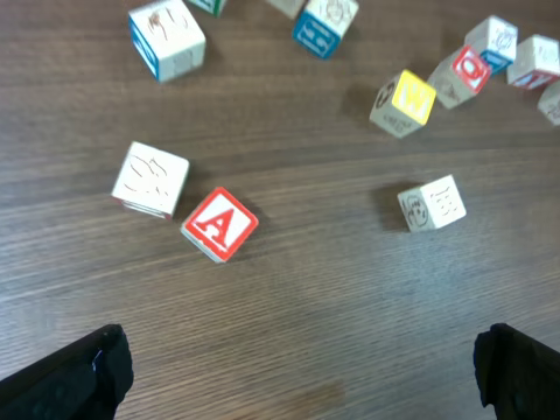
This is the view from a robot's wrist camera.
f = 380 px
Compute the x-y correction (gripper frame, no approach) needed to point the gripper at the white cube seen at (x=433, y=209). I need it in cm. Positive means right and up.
(8.4, -3.8)

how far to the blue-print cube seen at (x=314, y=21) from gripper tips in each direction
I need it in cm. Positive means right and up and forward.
(0.4, 7.5, 20.5)

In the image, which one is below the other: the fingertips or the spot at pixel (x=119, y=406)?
The spot at pixel (x=119, y=406)

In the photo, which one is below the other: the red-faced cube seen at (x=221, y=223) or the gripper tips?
The gripper tips

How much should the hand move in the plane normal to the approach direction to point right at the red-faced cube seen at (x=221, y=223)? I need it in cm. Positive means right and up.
(-4.6, -2.2)

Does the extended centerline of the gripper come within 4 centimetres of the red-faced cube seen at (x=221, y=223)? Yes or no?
No

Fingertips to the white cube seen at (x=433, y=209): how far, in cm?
18.1

